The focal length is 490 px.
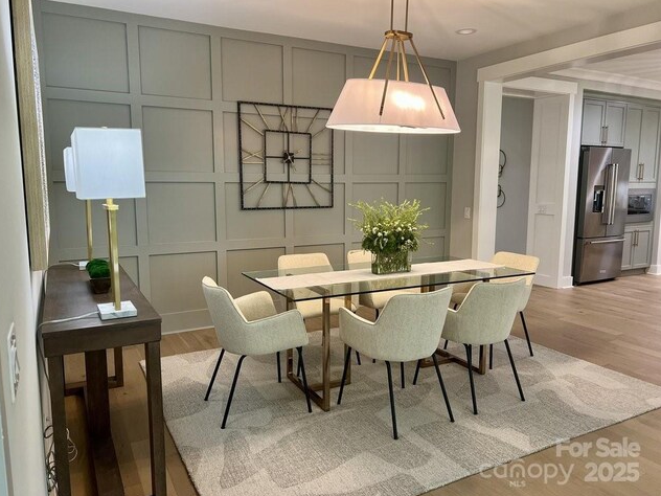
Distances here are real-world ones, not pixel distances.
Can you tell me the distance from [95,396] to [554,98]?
617 centimetres

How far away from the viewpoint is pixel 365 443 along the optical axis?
2608 millimetres

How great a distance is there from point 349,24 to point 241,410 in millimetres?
3299

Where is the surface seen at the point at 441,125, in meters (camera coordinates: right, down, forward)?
(0.65, -0.72, 2.90)

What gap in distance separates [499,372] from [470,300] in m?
1.00

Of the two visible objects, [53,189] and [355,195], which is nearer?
[53,189]

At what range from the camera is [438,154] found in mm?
5725

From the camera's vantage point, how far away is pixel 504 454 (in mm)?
2512

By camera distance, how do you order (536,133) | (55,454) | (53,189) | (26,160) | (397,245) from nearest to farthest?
1. (26,160)
2. (55,454)
3. (397,245)
4. (53,189)
5. (536,133)

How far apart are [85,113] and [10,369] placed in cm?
362

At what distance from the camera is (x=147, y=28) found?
410cm

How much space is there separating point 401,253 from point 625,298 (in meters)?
4.07

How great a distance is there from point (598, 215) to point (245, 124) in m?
4.87

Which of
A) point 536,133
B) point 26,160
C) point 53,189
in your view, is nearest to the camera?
point 26,160

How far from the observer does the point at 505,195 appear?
7232 mm

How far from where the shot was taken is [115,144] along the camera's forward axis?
1.81m

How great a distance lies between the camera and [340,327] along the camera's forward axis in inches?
116

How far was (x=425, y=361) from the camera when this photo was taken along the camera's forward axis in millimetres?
3693

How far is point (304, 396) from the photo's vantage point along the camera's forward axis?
319 cm

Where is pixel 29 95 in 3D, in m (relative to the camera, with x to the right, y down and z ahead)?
(-0.89, -0.45, 1.46)

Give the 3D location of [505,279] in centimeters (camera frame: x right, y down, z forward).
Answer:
(142, 26, 402)

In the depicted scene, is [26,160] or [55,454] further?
[55,454]

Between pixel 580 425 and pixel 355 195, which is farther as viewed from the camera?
pixel 355 195
